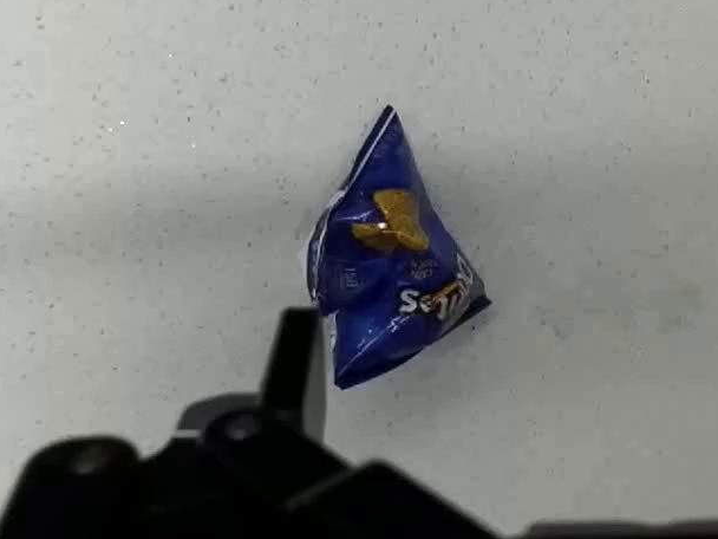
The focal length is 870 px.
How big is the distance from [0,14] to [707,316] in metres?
0.496

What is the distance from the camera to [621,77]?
542mm

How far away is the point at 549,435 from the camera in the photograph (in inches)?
24.55

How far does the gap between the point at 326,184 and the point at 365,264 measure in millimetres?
70

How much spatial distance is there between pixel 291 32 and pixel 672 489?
0.452 m

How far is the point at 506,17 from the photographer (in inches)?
20.18

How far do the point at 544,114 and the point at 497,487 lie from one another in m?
0.271

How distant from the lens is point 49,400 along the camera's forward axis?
52.9 cm

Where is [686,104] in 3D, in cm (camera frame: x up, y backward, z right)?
(10.8, -55.8, 21.5)

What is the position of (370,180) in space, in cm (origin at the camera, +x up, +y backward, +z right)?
(5.1, -49.0, 0.7)

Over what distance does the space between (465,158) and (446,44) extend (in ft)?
0.236

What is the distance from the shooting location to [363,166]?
49.0cm

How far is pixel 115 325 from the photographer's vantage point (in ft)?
1.713

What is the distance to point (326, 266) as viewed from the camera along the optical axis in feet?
1.557

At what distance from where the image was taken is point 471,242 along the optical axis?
0.558 meters

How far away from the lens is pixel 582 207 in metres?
0.568

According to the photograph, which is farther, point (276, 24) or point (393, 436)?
point (393, 436)

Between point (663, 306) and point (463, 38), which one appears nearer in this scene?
point (463, 38)

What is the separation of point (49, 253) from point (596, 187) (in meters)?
0.342

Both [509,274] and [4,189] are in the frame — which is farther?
[509,274]

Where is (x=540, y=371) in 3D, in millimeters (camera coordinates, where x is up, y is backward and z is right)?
(-71, -603, 127)
